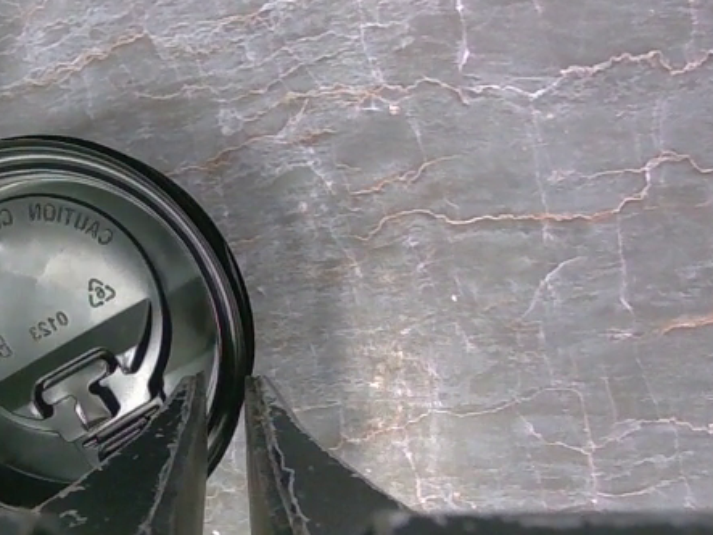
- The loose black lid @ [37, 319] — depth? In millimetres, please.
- 150 millimetres.
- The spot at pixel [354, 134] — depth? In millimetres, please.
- 180 millimetres.
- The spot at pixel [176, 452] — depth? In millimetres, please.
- 95 millimetres.
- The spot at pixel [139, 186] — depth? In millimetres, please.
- 143 millimetres.
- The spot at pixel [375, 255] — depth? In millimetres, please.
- 184 millimetres.
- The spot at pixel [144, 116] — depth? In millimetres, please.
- 174 millimetres.
